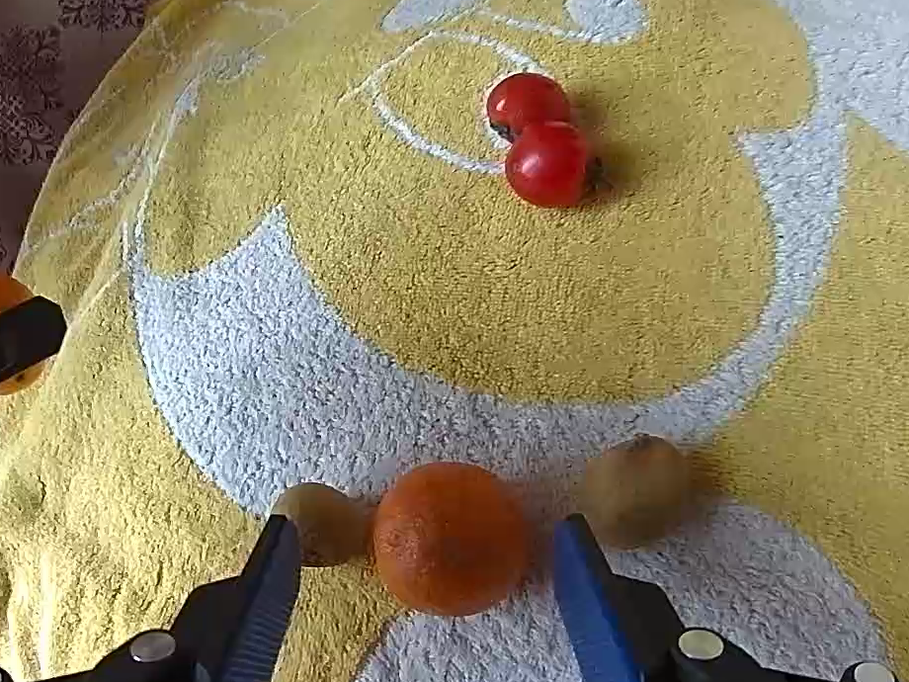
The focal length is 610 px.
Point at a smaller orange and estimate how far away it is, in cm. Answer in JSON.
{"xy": [447, 526], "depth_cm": 13.6}
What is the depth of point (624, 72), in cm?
19.9
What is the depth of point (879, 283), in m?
0.138
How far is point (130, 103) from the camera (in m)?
0.368
